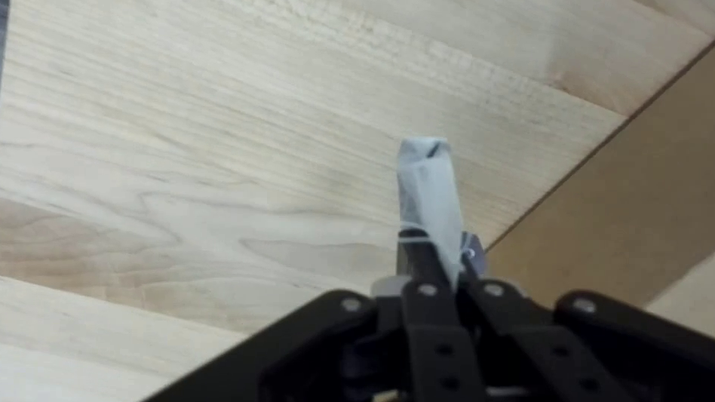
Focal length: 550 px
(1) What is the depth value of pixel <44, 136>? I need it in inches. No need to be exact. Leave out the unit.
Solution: 9
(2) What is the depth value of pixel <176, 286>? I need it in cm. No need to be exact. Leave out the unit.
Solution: 27
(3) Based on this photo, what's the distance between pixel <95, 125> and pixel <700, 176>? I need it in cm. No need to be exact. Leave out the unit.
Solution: 23
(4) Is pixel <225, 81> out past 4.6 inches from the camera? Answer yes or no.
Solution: yes
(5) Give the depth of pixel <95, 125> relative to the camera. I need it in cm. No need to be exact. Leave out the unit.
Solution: 22
